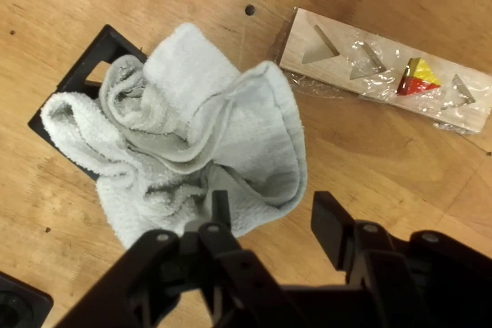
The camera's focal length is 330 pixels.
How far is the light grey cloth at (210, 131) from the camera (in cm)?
18.8
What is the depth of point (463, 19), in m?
0.32
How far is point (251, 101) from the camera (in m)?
0.17
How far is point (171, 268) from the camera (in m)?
0.11
